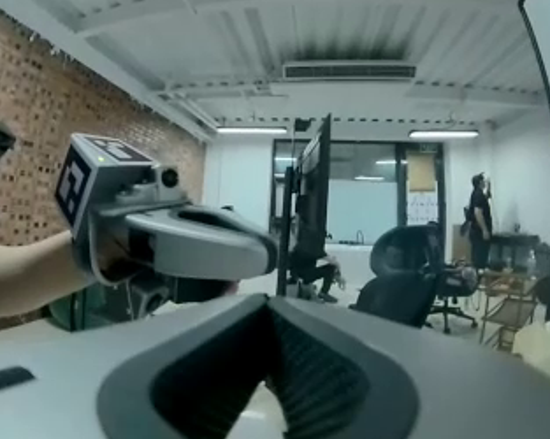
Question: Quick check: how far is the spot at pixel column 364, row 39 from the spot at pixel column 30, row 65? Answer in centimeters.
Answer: 314.6

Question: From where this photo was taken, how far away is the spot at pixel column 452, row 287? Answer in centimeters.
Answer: 245.7

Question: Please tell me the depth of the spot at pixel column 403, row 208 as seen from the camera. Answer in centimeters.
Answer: 417.6

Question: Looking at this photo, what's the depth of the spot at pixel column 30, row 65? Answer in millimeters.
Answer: 1452

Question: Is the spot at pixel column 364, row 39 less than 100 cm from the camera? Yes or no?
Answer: no

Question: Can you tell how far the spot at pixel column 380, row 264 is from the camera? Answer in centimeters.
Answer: 81.0

